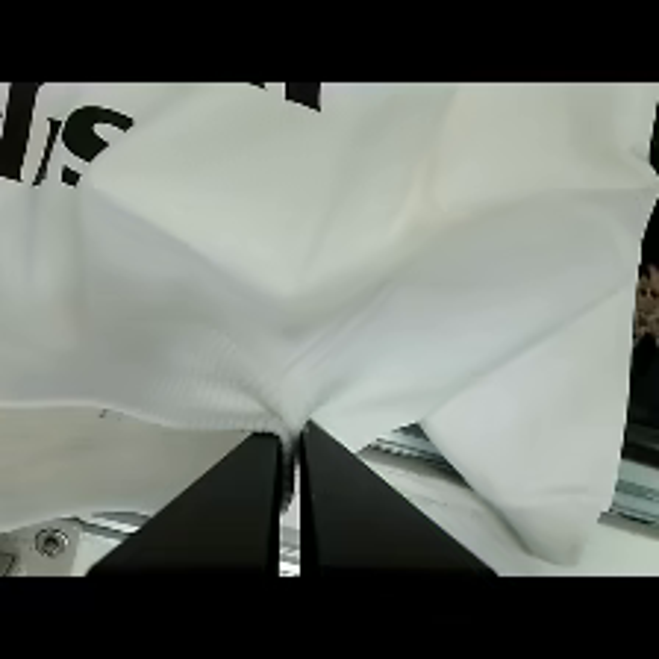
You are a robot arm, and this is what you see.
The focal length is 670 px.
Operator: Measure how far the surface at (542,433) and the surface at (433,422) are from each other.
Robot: 6.7 cm
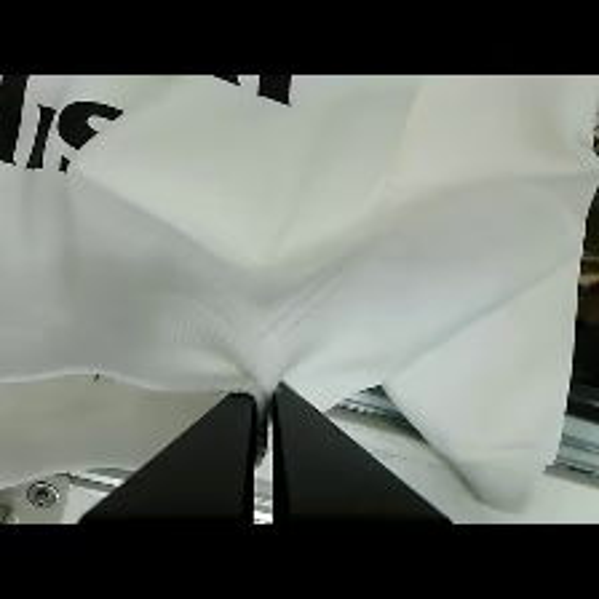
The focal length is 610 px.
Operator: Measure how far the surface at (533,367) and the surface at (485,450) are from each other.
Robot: 6.6 cm
